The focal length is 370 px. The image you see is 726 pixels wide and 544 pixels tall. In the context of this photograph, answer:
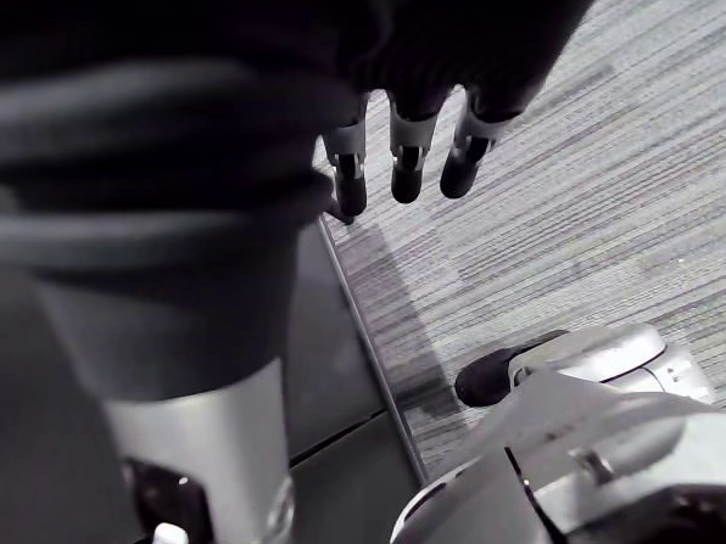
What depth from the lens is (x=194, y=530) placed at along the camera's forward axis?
0.217 ft

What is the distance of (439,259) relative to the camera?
2.046 feet

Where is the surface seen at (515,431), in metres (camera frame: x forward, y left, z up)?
(0.156, -0.065, -0.068)

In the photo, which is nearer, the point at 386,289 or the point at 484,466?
the point at 484,466

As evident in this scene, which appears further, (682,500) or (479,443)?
(479,443)

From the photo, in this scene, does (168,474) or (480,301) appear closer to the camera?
(168,474)

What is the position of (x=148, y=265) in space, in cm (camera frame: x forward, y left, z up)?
(5.1, 2.9, 0.1)

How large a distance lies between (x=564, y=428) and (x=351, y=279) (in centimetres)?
55.5

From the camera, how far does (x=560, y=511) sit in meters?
0.108

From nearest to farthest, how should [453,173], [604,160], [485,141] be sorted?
[485,141] < [453,173] < [604,160]

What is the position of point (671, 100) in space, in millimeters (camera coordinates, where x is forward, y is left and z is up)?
(532, -439, 244)

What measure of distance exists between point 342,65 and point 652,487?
0.130 metres

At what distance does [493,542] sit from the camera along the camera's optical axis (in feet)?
0.362

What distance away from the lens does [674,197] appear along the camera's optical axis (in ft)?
1.697

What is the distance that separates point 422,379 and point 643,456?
0.508 m

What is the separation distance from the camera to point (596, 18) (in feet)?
1.921

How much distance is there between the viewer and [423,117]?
0.105 m

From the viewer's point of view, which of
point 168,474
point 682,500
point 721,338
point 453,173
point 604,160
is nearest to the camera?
point 168,474

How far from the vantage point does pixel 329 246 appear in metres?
0.591

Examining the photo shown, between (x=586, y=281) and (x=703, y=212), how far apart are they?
0.168m

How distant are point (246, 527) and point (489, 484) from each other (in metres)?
0.093

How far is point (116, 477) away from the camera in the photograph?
148 millimetres

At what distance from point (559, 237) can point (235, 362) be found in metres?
0.598
